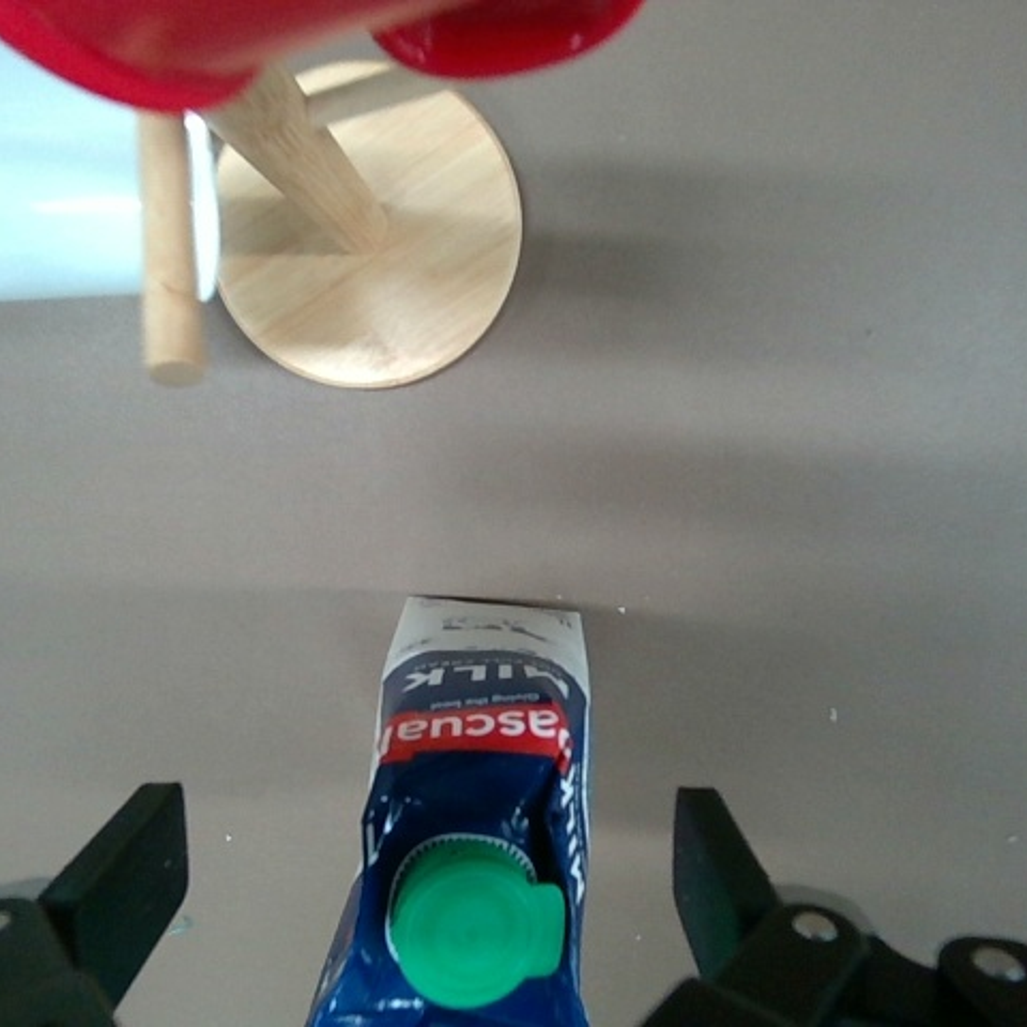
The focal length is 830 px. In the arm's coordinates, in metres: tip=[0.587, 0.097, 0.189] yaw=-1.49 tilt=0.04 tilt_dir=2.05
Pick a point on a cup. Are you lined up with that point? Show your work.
Cup: at (7, 170)
Where the gripper would land: (434, 813)
Offset right in the image ≈ -0.091 m
Offset up in the image ≈ 0.139 m
Image right, in the arm's axes = (cos(yaw), sin(yaw)) = (cos(-1.49), sin(-1.49)) = (0.081, -0.997)
Image up, in the arm's axes = (-sin(yaw), cos(yaw)) = (0.997, 0.081)
Move = offset right × image right + offset up × image up = -0.091 × (0.081, -0.997) + 0.139 × (0.997, 0.081) = (0.131, 0.102) m
Goal = tip + move = (0.587, 0.097) + (0.131, 0.102) = (0.718, 0.199) m
Length of the move = √(0.131² + 0.102²) = 0.166 m
Lined up (within 0.02 m)? 0.166 ≥ 0.02, so no
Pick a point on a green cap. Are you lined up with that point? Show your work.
Green cap: at (478, 929)
Where the gripper would land: (434, 813)
Offset right in the image ≈ 0.010 m
Offset up in the image ≈ -0.019 m
Image right, in the arm's axes = (cos(yaw), sin(yaw)) = (cos(-1.49), sin(-1.49)) = (0.081, -0.997)
Image up, in the arm's axes = (-sin(yaw), cos(yaw)) = (0.997, 0.081)
Move = offset right × image right + offset up × image up = 0.010 × (0.081, -0.997) + (-0.019) × (0.997, 0.081) = (-0.018, -0.012) m
Goal = tip + move = (0.587, 0.097) + (-0.018, -0.012) = (0.569, 0.085) m
Length of the move = √((-0.018)² + (-0.012)²) = 0.022 m
Lined up (within 0.02 m)? 0.022 ≥ 0.02, so no
